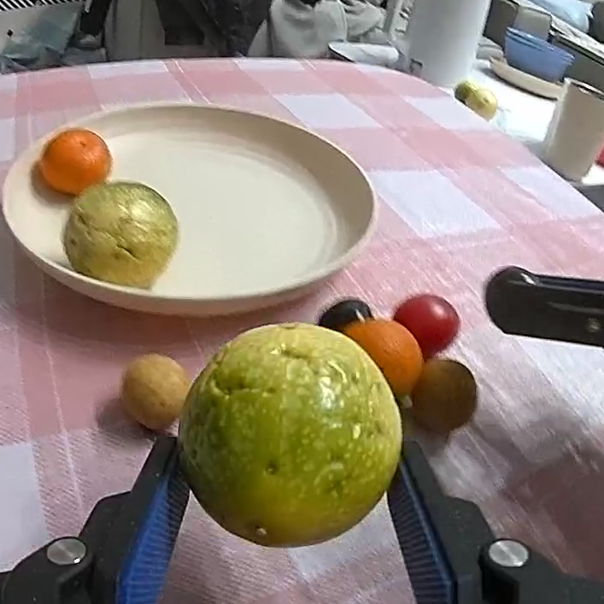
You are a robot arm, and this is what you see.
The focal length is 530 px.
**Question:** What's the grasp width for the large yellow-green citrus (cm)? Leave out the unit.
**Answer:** 4.7

